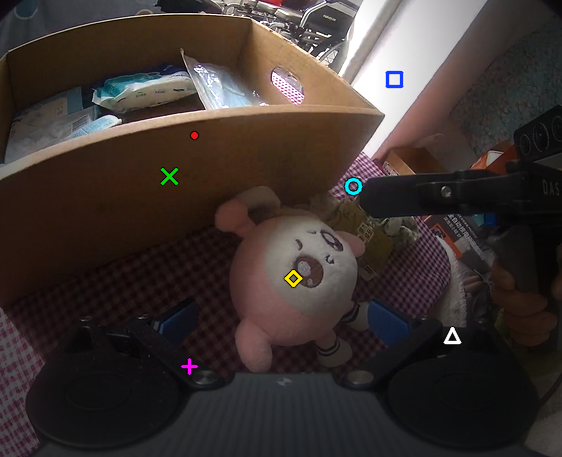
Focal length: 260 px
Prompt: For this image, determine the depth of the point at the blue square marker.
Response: 82.9 centimeters

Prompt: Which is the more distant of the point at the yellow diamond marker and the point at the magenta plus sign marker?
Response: the point at the yellow diamond marker

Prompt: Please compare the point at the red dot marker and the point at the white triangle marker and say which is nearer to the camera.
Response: the point at the white triangle marker

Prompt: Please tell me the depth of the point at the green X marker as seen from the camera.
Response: 13.9 centimeters

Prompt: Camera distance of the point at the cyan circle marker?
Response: 33.2 centimeters

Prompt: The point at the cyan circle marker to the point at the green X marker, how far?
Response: 25.2 centimeters

